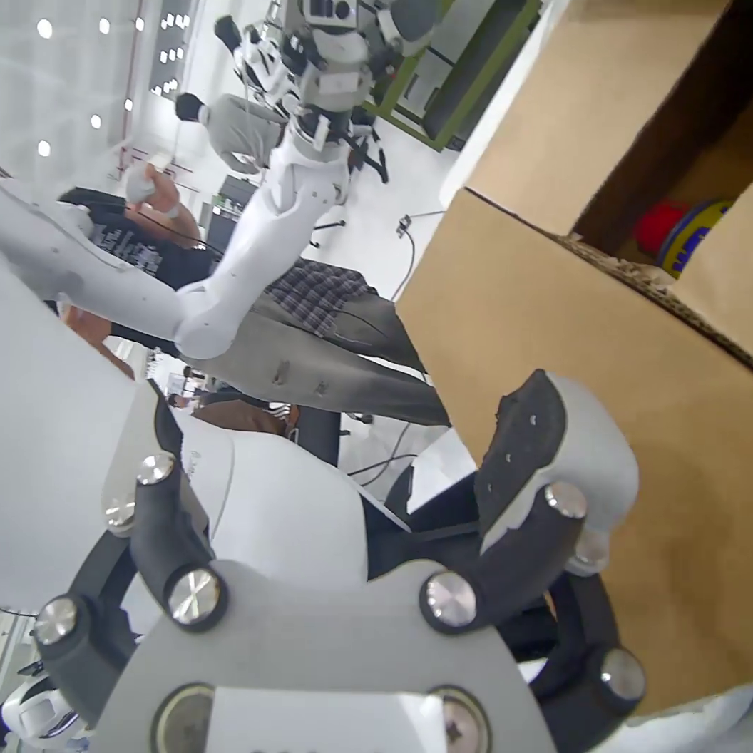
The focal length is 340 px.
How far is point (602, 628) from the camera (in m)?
0.059
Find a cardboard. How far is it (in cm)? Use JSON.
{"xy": [680, 427], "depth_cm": 11.1}
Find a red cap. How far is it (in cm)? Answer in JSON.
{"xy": [662, 219], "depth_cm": 21.9}
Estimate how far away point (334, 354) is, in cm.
87.4
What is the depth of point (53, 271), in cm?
41.7
